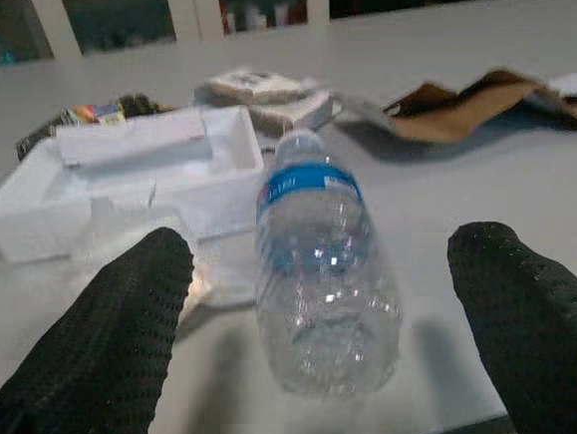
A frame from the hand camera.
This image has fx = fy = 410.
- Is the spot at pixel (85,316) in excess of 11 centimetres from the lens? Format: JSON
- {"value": false}
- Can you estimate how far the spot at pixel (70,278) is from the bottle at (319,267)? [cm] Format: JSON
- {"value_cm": 14.5}
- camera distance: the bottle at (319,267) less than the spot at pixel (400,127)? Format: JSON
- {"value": true}
